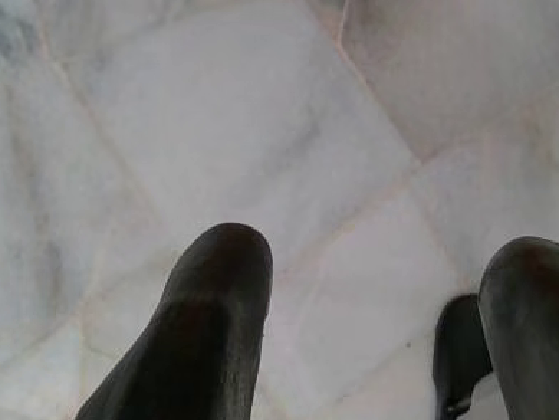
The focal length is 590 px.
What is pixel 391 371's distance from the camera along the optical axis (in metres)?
0.63

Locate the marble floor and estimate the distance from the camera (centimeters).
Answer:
[233, 115], 69.1 centimeters

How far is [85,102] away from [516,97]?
50.6 cm

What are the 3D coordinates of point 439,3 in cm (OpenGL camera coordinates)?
(18.0, 23.3, -65.4)

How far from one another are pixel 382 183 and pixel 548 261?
0.57 metres

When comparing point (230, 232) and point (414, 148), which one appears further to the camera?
point (414, 148)

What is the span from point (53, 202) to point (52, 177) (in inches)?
1.17

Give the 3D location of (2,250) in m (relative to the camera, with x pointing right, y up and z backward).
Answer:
(-0.339, -0.051, -0.745)

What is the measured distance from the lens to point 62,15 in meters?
0.75

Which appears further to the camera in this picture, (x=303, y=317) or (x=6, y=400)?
(x=6, y=400)

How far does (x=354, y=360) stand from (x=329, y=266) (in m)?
0.11

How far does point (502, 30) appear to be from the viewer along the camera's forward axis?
63.8cm

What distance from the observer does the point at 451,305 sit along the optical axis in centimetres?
61.7

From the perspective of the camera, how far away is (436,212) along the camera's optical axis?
63.4 centimetres

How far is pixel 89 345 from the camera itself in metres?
0.71

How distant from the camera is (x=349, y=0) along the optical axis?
67.4 centimetres

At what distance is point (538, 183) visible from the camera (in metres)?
0.62

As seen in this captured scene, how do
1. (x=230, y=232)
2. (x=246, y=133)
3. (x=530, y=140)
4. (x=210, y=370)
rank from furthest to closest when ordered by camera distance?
(x=246, y=133) > (x=530, y=140) > (x=230, y=232) > (x=210, y=370)
